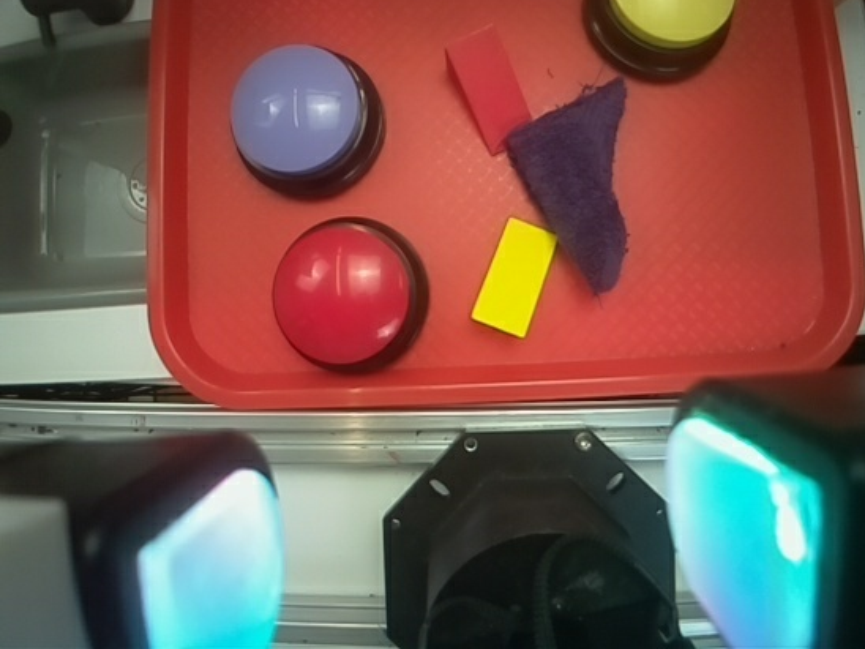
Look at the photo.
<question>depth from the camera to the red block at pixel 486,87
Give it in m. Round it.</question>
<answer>0.29 metres</answer>
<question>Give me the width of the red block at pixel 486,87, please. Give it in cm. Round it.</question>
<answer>3 centimetres</answer>
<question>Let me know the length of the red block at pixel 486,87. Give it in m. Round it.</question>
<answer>0.06 metres</answer>
